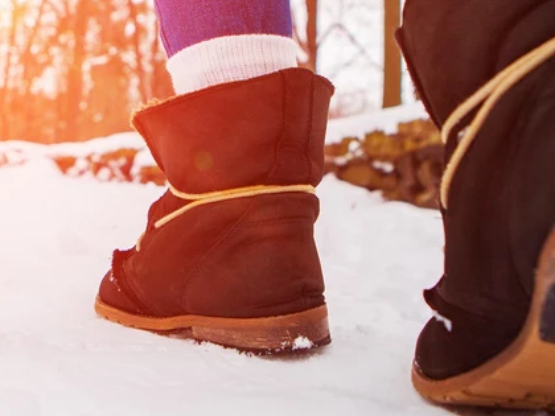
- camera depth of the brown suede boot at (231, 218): 538 mm.
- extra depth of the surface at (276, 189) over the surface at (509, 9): 160 mm.
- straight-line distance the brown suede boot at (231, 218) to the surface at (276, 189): 34 mm.
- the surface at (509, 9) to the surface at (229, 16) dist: 196 mm.
